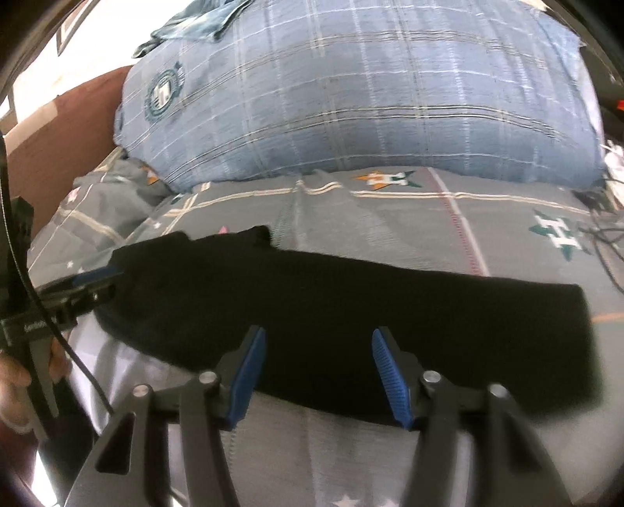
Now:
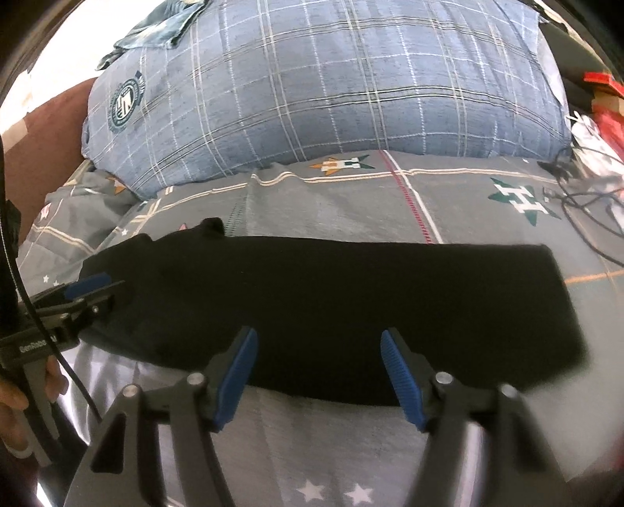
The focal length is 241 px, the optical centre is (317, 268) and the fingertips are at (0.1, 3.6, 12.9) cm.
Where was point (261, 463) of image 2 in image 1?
[300, 476]
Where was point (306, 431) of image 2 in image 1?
[350, 450]
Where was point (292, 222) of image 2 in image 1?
[343, 238]
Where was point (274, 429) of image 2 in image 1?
[320, 447]
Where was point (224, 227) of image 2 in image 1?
[270, 236]
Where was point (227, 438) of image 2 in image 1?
[268, 451]
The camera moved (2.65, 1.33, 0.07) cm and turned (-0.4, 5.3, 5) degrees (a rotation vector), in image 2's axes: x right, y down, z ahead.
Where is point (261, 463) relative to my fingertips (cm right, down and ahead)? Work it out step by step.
In image 1: (300, 476)
Lens distortion: too large to triangulate
Depth ≈ 11.0 cm
Right of the camera ≈ -3.5 cm
Down from the camera ≈ 12.2 cm
From the fingertips = (right, down, depth) - fingertips = (-3.5, 12.2, 11.0) - (0.1, 3.6, 12.9) = (-3.6, 8.6, -1.9) cm
Between the fingers? no
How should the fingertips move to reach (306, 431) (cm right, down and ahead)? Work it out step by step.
In image 1: (350, 450)
Lens distortion: too large to triangulate
Depth ≈ 12.2 cm
Right of the camera ≈ -0.7 cm
Down from the camera ≈ 10.0 cm
From the fingertips = (right, down, depth) - fingertips = (-0.7, 10.0, 12.2) - (0.1, 3.6, 12.9) = (-0.8, 6.4, -0.7) cm
Between the fingers? no
